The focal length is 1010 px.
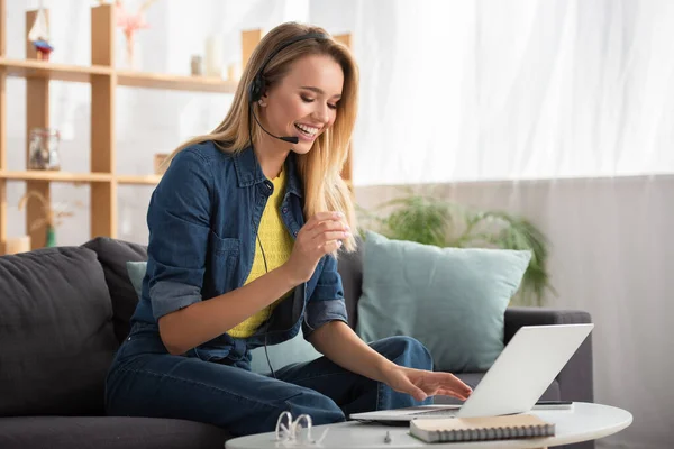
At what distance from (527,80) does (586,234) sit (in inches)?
25.2

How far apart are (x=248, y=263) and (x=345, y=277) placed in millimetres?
962

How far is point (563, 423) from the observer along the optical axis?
1603 mm

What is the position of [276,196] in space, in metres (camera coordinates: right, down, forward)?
(-0.13, -0.06, 2.20)

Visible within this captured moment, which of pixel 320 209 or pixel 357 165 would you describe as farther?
pixel 357 165

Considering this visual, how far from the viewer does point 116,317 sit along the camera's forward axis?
251 cm

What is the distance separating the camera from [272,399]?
182cm

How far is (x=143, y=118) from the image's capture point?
16.4ft

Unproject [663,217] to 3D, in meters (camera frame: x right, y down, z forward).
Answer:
(1.10, -0.02, 3.40)

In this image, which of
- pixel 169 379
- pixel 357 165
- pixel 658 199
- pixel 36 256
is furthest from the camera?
pixel 357 165

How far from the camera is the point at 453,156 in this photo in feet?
13.6

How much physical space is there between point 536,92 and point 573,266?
671 mm

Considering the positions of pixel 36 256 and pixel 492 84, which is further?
pixel 492 84

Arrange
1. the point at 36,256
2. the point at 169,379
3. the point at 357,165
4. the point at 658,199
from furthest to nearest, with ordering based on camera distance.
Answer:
1. the point at 357,165
2. the point at 658,199
3. the point at 36,256
4. the point at 169,379

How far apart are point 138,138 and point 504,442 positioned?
3812 millimetres

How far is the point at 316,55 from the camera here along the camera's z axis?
210 cm

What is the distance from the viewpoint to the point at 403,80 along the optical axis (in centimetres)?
437

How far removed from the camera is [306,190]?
2227 millimetres

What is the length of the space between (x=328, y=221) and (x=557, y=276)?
212 cm

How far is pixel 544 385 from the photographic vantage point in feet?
5.57

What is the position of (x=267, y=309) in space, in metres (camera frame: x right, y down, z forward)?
(-0.15, 0.18, 2.17)

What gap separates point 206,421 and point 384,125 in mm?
2692

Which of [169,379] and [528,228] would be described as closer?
[169,379]
